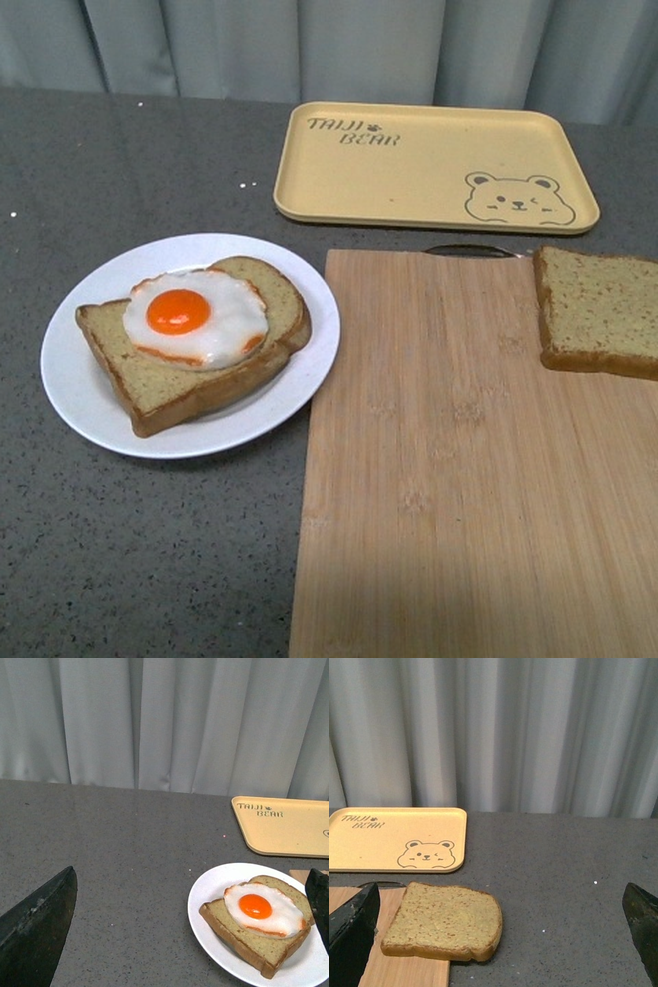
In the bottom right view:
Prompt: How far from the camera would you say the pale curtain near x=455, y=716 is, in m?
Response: 0.648 m

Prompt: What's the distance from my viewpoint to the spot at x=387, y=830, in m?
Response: 0.631 m

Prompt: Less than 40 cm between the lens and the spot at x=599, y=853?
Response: no

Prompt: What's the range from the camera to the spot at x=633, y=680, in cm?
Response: 58.5 cm

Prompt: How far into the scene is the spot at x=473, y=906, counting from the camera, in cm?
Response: 41.1 cm

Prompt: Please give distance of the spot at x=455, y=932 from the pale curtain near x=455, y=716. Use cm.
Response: 46.5 cm

